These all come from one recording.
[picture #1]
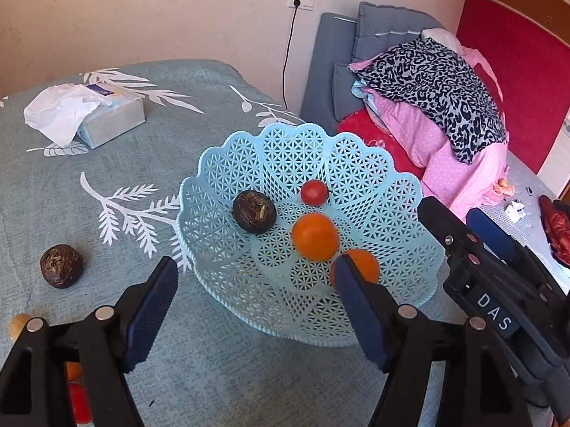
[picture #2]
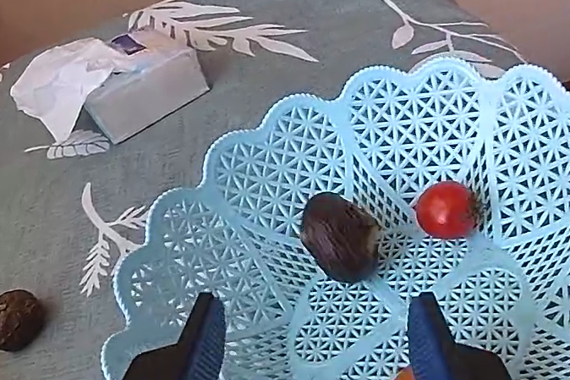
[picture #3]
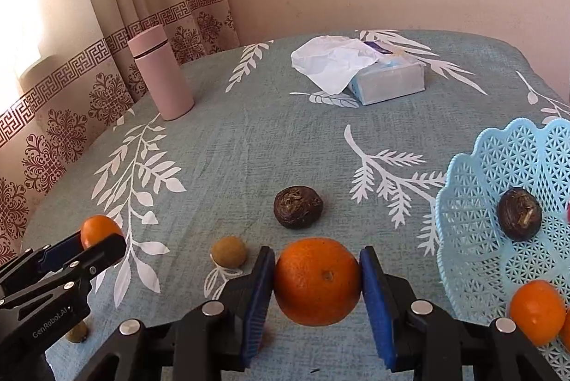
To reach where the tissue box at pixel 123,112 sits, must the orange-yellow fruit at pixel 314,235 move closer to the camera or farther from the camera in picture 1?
farther
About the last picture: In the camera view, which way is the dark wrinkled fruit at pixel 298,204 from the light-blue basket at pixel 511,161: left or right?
left
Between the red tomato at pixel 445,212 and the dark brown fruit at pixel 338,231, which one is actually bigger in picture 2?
the dark brown fruit
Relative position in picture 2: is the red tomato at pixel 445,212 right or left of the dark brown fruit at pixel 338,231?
right
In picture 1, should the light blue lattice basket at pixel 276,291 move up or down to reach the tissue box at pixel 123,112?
up
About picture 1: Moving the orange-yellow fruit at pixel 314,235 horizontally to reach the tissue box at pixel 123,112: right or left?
left
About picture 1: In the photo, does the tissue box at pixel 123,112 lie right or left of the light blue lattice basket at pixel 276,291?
left
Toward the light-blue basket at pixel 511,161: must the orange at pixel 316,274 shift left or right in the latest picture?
right
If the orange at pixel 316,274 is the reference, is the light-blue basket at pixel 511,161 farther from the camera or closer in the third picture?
farther
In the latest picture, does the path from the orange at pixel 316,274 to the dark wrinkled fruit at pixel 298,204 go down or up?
up
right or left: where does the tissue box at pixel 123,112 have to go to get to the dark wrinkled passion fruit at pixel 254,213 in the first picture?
right
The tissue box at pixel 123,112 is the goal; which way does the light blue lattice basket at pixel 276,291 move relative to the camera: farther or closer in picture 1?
farther
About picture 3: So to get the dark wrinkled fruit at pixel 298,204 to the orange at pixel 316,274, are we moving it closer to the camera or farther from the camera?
closer
